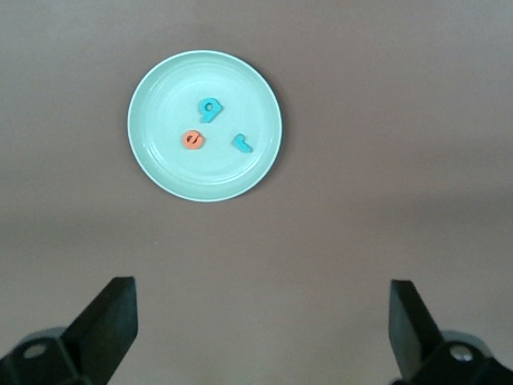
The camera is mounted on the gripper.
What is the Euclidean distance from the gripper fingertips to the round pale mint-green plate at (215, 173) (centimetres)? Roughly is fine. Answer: The gap is 43 centimetres.
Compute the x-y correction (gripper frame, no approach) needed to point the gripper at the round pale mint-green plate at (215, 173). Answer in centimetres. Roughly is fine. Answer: It's 9 centimetres left and 4 centimetres down in the gripper's frame.
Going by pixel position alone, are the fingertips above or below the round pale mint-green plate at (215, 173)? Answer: The fingertips appear below the round pale mint-green plate at (215, 173) in the photo.
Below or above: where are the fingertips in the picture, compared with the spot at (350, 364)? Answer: The fingertips appear above the spot at (350, 364) in the picture.
